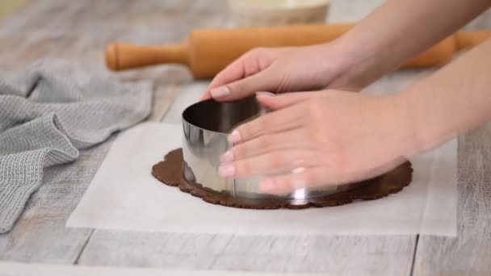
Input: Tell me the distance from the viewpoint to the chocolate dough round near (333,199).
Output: Approximately 92 cm.
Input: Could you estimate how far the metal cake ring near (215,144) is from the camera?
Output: Approximately 92 cm.
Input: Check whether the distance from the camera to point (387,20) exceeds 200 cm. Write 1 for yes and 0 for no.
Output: 0
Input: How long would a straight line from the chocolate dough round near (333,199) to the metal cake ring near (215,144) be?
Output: Approximately 11 cm.
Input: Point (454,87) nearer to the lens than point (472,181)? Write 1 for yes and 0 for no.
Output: 1
